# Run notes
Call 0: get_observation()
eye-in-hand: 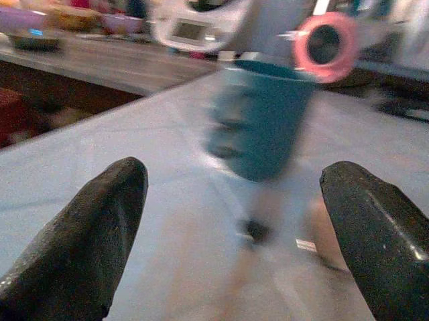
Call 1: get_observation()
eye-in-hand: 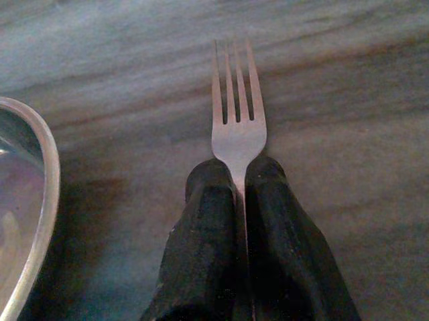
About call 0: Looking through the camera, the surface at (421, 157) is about 33.7 cm away.
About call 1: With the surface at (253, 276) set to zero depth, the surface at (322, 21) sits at 7.4 cm.
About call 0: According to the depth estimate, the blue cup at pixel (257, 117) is 21.0 cm from the camera.
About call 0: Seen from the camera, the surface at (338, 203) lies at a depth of 8.9 cm.
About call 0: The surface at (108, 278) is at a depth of 6.9 cm.
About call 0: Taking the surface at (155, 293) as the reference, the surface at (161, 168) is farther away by 10.7 cm.
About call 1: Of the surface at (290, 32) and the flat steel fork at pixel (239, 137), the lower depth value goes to the flat steel fork at pixel (239, 137).
